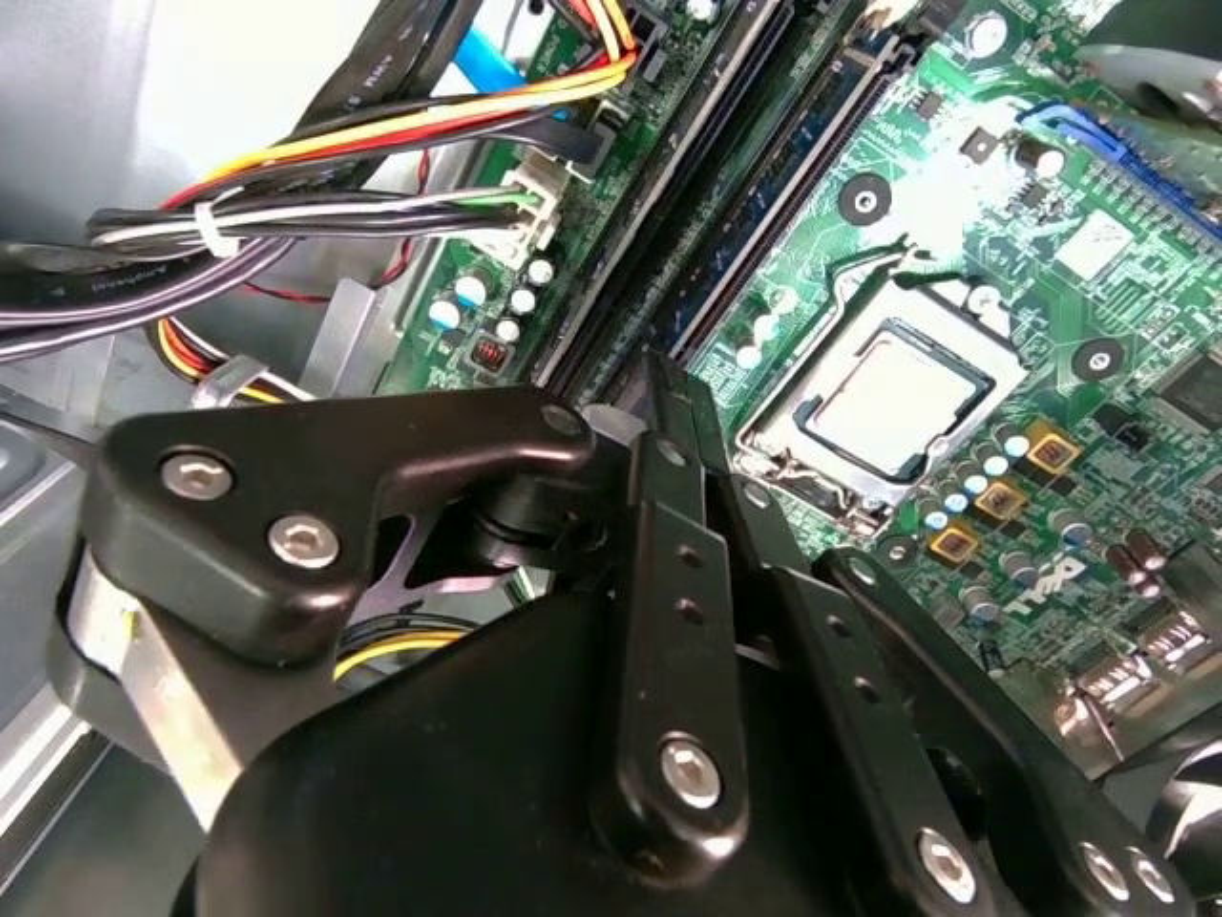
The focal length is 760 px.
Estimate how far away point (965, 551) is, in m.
0.216
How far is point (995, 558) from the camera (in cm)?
22.5
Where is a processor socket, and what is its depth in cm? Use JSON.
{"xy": [905, 371], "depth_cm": 19.0}
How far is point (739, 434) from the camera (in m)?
0.207
